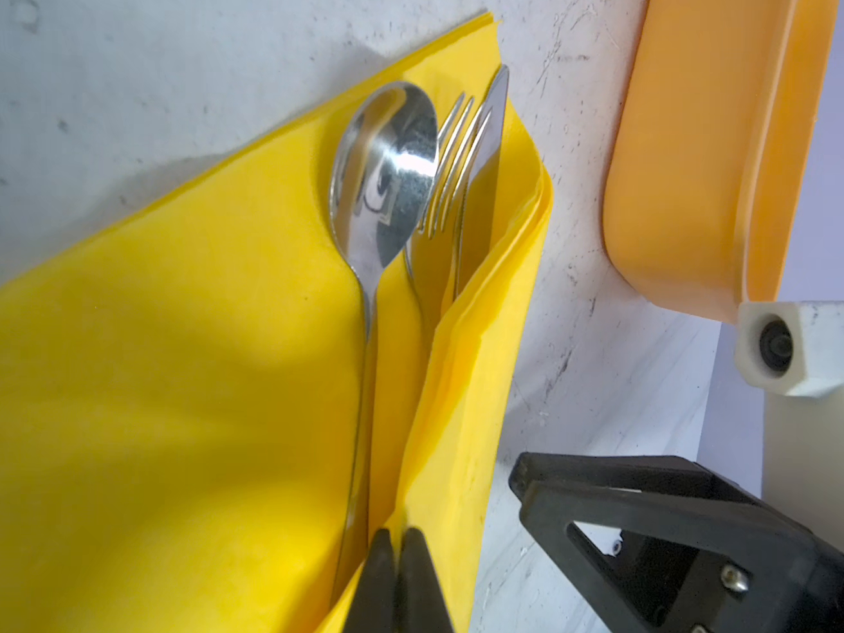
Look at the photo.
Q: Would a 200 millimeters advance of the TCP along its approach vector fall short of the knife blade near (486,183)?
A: Nope
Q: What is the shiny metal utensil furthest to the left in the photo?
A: A metal spoon
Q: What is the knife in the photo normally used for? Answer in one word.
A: Cutting
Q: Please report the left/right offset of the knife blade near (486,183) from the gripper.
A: 33 millimeters to the right
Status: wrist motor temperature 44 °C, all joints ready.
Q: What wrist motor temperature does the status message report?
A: The wrist motor temperature is 44 °C.
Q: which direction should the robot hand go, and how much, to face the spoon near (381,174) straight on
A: 3 millimeters to the left, 67 millimeters up
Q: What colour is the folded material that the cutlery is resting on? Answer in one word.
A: Yellow
